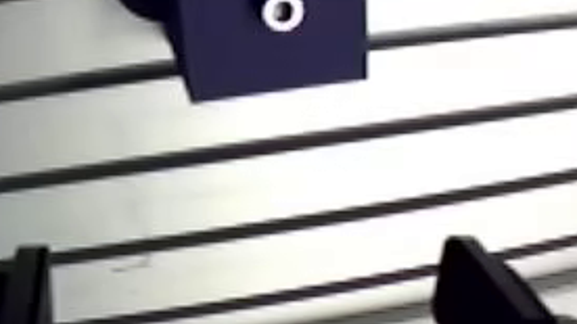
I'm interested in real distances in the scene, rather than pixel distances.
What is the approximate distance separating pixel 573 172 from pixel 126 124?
27.6cm

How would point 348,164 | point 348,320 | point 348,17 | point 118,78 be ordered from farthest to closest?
point 348,320
point 348,164
point 118,78
point 348,17

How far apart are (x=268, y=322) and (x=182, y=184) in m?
0.112

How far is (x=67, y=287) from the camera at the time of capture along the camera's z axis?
16.78 inches

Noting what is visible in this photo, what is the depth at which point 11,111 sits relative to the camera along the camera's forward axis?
1.215 ft

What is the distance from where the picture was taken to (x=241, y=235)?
44.0cm

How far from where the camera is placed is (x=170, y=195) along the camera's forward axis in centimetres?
41.4

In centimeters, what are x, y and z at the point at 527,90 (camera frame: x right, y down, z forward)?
(13.6, -3.9, 43.7)

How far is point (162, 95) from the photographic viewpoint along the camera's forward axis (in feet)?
1.267

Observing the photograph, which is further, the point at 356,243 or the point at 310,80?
the point at 356,243

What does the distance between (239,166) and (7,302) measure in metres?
0.284

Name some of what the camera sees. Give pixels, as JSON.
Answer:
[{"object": "small shiny ring", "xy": [281, 11]}]

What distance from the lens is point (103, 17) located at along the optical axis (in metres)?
0.361

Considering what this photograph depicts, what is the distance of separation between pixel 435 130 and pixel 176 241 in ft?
0.505

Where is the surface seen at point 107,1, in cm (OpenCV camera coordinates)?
(-8.2, -7.4, 35.7)

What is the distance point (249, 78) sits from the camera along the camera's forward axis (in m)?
0.315

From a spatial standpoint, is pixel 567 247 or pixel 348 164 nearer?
pixel 348 164

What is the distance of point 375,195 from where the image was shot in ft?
1.461
